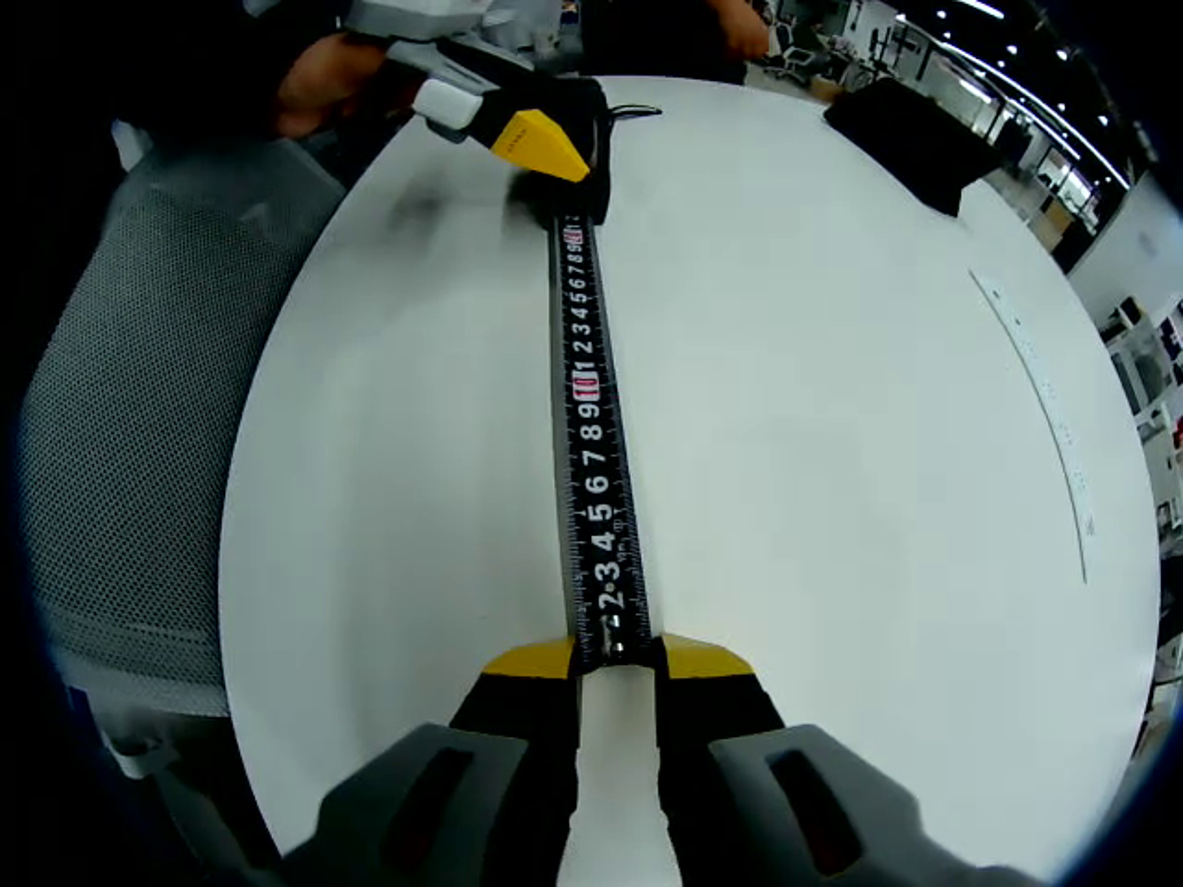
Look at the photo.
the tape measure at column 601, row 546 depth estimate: 13 centimetres
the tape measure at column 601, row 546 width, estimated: 2 centimetres
